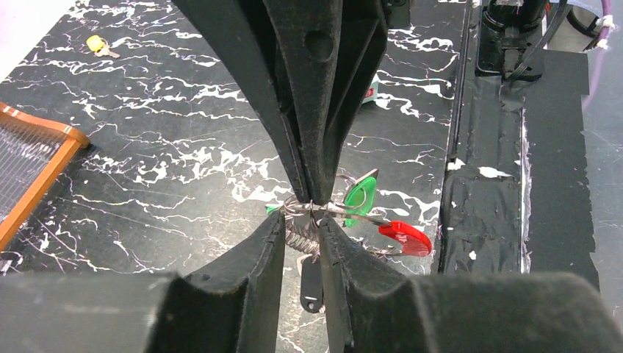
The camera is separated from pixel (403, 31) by 16.9 inches.
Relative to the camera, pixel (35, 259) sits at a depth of 13.9 inches.
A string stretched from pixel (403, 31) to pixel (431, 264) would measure 12.4 inches.
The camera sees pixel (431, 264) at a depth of 11.3 inches.
